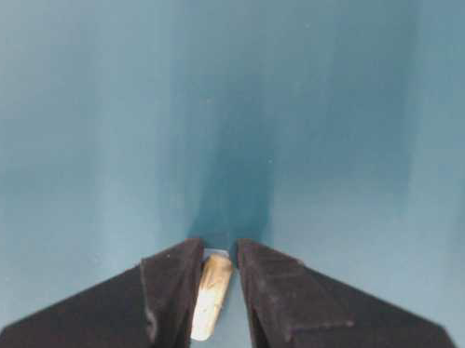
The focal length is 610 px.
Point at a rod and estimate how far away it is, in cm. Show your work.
Pixel: (211, 296)
Edge pixels: (203, 341), (221, 251)
Apparent size = √((221 - 203)² + (341 - 251)²) = 92 px
Physical size ≈ 2.4 cm
Depth = focal length · physical size / apparent size = 610 · 2.4 / 92 = 15.9 cm
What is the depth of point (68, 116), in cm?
13.8
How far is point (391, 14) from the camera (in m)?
0.135
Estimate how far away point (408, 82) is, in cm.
14.0
